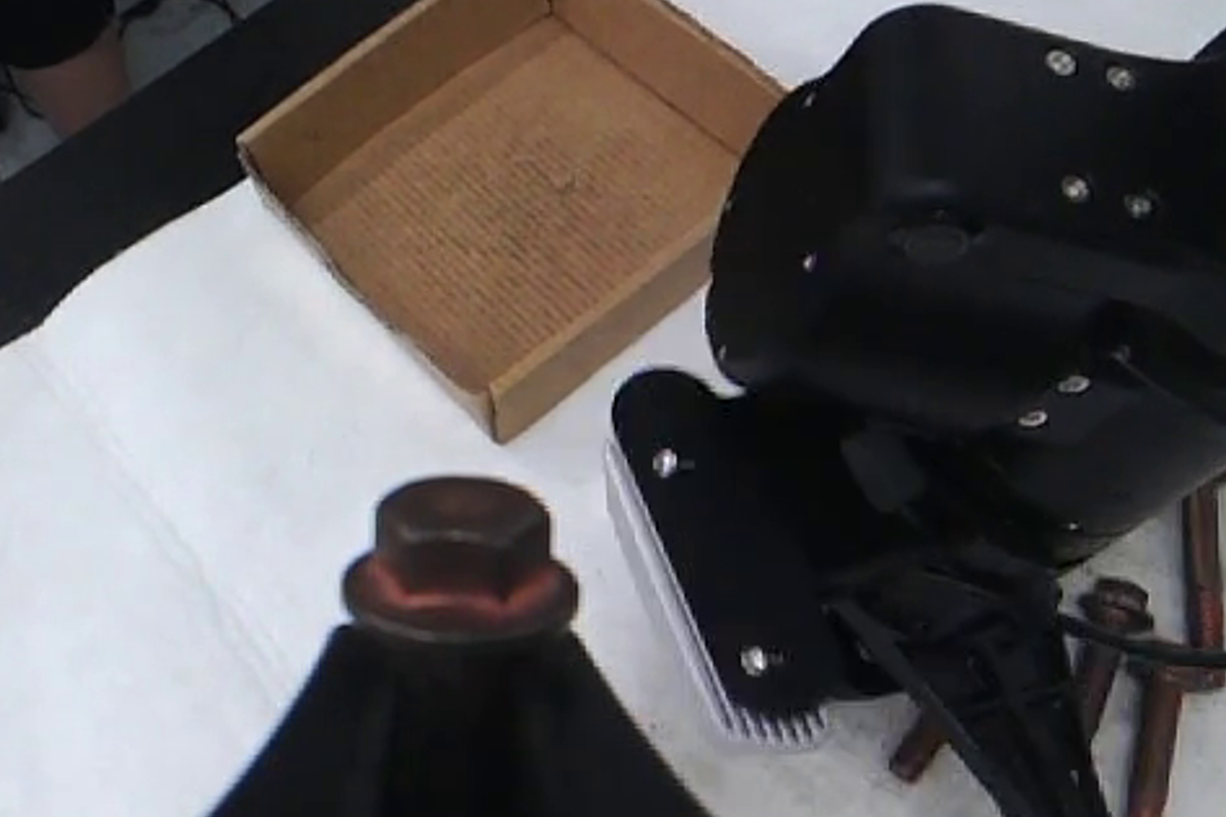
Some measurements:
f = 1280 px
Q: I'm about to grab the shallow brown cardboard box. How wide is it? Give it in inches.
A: 6.4 inches
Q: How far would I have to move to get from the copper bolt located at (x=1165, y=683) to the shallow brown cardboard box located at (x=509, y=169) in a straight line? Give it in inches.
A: 11.1 inches
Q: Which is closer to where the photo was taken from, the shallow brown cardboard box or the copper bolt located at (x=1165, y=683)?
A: the copper bolt
